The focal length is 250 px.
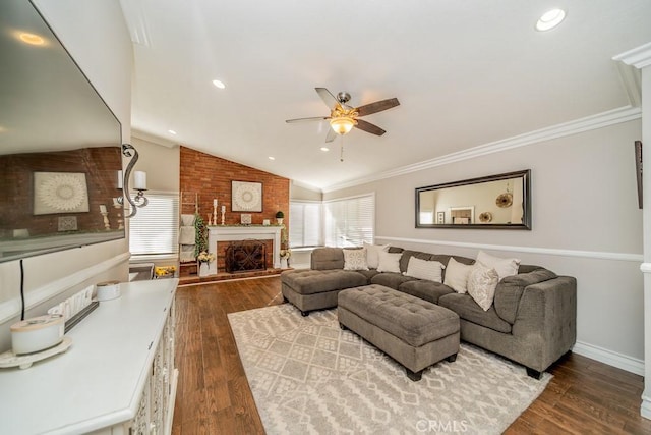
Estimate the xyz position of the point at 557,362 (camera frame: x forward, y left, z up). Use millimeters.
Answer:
(2414, -2229, -1385)

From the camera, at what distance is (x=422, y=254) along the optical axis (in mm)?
3857

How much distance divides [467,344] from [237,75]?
12.5 ft

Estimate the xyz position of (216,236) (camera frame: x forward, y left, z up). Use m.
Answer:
(5.83, 2.53, -0.45)

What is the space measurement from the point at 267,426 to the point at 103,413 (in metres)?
1.40

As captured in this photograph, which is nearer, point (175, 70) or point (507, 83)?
point (507, 83)

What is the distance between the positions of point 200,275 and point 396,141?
4872mm

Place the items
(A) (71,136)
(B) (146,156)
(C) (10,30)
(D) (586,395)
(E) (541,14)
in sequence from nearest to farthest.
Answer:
(C) (10,30) < (A) (71,136) < (E) (541,14) < (D) (586,395) < (B) (146,156)

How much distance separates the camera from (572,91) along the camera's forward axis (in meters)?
2.21

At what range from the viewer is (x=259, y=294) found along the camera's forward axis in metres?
4.53

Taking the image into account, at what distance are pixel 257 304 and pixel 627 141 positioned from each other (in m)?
4.68

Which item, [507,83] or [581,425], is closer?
[581,425]

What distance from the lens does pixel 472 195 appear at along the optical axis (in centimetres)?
349

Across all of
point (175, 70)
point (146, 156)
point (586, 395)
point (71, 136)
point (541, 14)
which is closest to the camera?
point (71, 136)

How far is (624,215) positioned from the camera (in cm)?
229

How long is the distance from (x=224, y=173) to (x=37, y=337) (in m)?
5.86

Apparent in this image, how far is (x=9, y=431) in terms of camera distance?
0.51m

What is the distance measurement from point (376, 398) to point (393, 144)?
3.17 m

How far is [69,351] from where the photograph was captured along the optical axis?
85cm

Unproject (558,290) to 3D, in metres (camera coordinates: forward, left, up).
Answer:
(2.25, -2.09, -0.66)

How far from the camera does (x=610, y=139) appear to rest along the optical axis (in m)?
2.37

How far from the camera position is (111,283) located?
4.99ft

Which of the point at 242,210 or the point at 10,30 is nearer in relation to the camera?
the point at 10,30
